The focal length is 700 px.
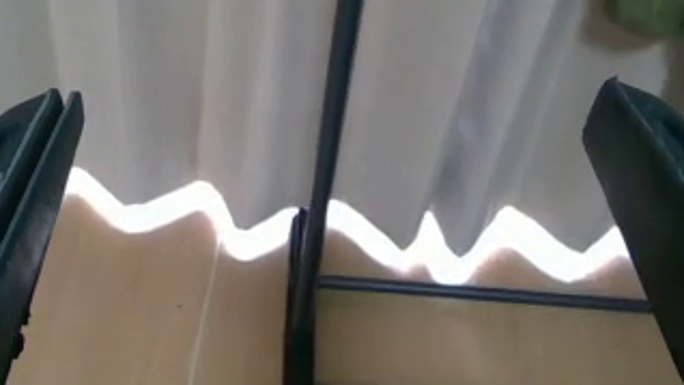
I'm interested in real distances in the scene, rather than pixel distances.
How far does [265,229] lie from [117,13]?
0.38 metres

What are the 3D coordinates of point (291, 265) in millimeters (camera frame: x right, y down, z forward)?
(-72, 97, 974)

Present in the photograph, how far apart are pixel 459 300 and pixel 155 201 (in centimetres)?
45.2

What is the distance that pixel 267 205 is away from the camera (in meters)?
0.99

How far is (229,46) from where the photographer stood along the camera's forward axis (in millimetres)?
824

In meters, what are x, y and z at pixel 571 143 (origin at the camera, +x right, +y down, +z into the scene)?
(0.285, -0.065, 0.919)

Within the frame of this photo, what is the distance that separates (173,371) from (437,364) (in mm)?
330

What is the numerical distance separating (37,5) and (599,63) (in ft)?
2.17

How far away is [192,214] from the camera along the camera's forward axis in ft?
3.41

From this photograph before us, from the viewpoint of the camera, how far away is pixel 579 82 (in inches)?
33.24

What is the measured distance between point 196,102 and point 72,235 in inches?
11.19

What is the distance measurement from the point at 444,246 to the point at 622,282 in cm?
25.7

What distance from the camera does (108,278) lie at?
37.68 inches

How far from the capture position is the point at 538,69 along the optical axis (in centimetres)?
80.8

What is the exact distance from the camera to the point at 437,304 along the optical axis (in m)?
0.98

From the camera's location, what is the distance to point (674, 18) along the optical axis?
71.2 centimetres

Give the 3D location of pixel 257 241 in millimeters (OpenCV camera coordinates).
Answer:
(-124, 68, 1010)

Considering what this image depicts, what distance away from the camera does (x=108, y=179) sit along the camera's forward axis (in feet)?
3.31
